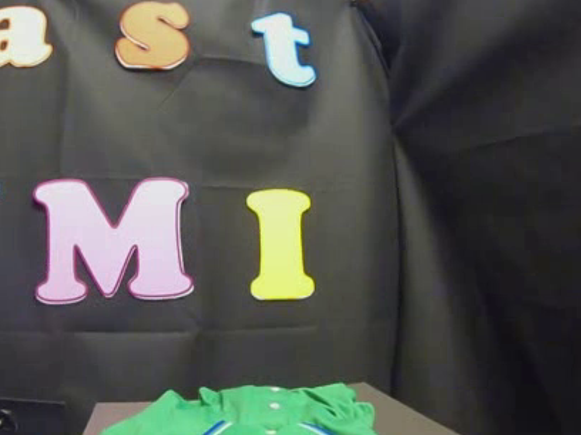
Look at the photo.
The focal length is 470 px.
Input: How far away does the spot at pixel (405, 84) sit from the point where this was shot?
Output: I'd estimate 46.5 in.
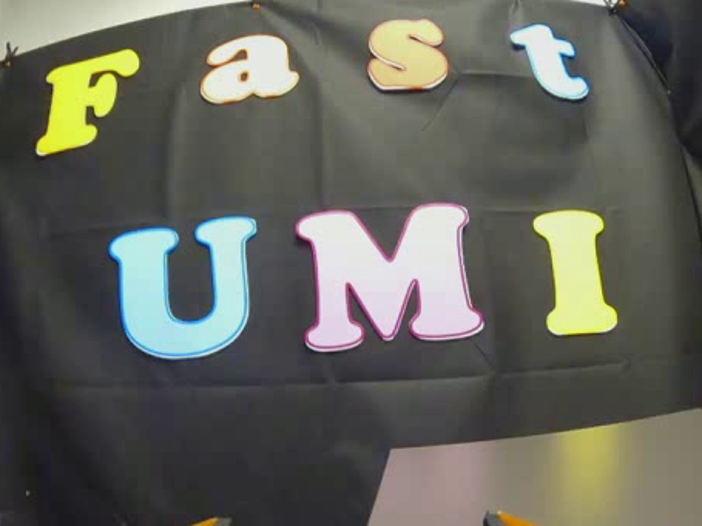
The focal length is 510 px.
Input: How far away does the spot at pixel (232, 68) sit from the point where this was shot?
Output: I'd estimate 44.8 in.
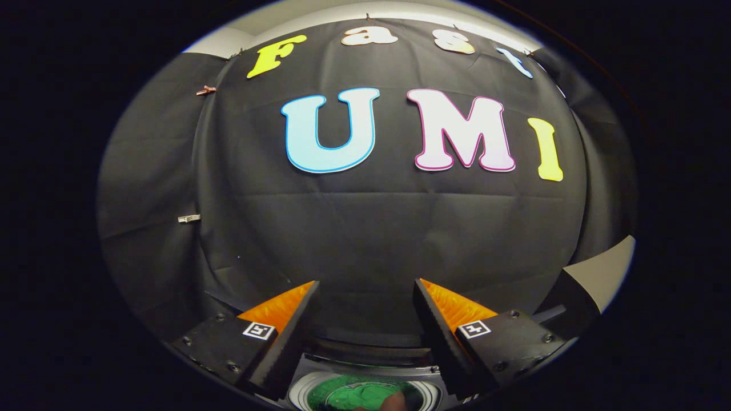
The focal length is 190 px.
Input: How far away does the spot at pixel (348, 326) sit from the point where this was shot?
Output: I'd estimate 24.2 in.
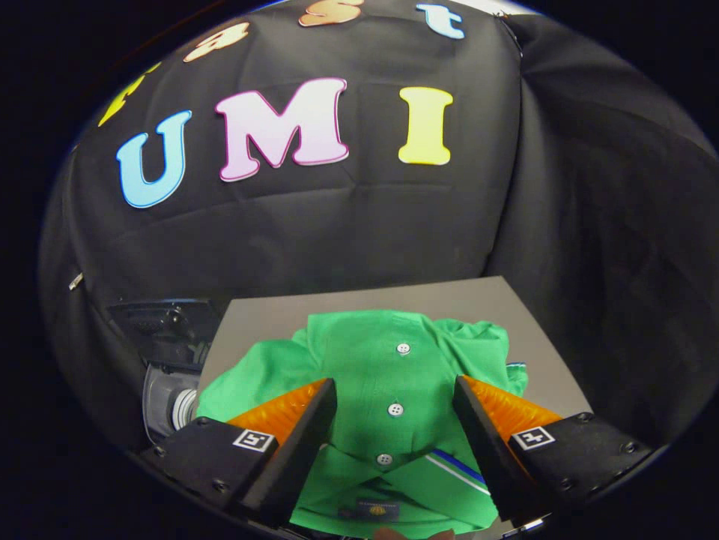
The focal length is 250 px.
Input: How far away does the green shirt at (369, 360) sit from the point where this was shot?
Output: I'd estimate 6.2 in.
